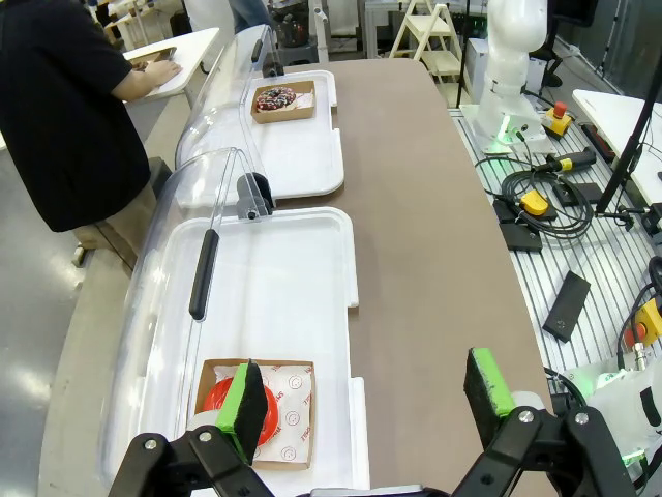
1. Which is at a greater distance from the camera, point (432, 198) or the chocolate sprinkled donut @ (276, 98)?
Probably the chocolate sprinkled donut @ (276, 98).
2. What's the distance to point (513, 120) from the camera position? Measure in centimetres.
Close to 86.3 cm.
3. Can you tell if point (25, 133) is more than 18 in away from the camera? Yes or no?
Yes
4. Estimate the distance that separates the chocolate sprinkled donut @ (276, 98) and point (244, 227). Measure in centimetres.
Roughly 35.4 cm in a straight line.
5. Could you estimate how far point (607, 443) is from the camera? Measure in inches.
It's roughly 2.7 in from the lens.
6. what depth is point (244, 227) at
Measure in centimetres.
Close to 60.5 cm.
